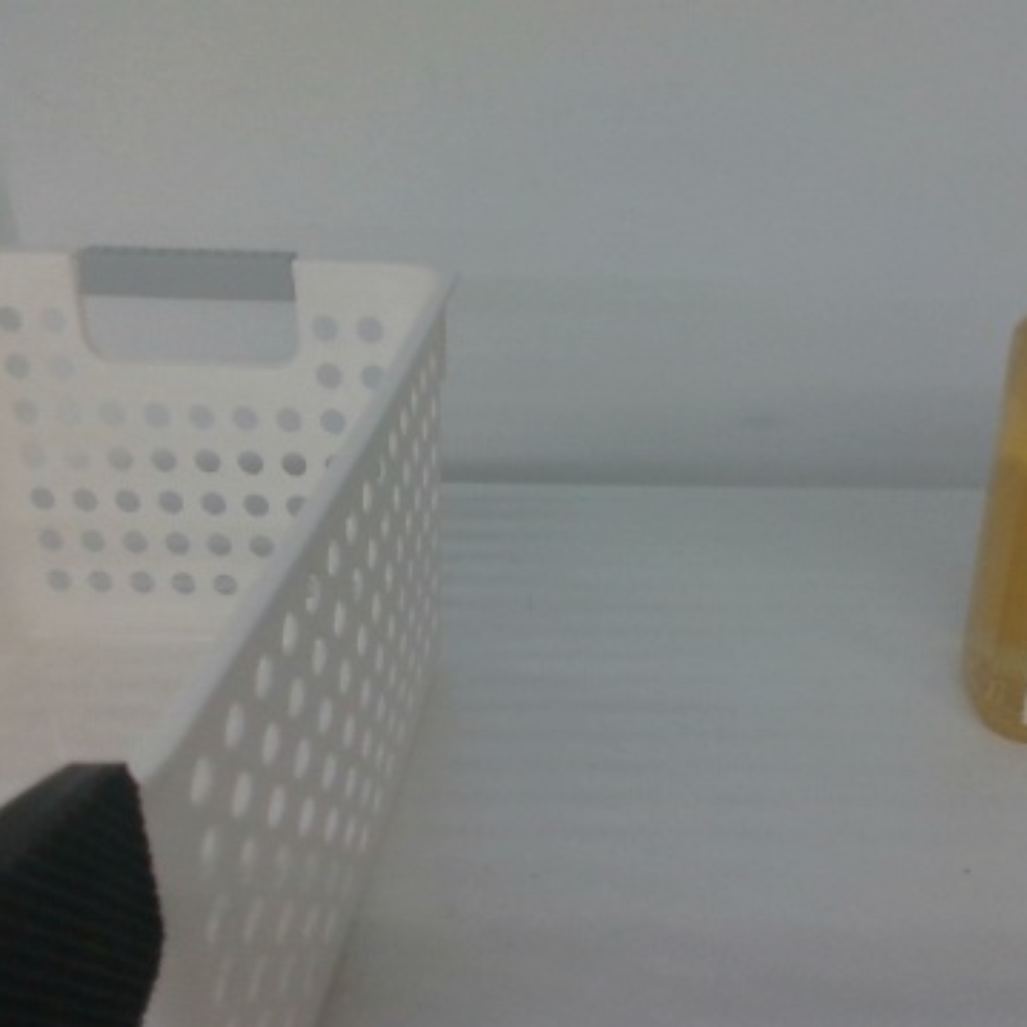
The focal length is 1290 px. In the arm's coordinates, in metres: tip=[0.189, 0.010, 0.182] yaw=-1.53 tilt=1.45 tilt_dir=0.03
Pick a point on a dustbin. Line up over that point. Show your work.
Dustbin: at (64, 576)
Spot straight below the gripper: below the picture
Gap right in the picture ≈ -0.187 m
Gap up in the picture ≈ 0.301 m
Picture right, in the arm's axes = (cos(yaw), sin(yaw)) = (cos(-1.53), sin(-1.53)) = (0.041, -0.999)
Picture up, in the arm's axes = (-sin(yaw), cos(yaw)) = (0.999, 0.041)
Move = gap right × picture right + gap up × picture up = -0.187 × (0.041, -0.999) + 0.301 × (0.999, 0.041) = (0.293, 0.199) m
Target = tip + move = (0.189, 0.010) + (0.293, 0.199) = (0.482, 0.209) m
Length of the move = √(0.293² + 0.199²) = 0.354 m
Lined up before the move (within 0.02 m)? 0.354 ≥ 0.02, so no
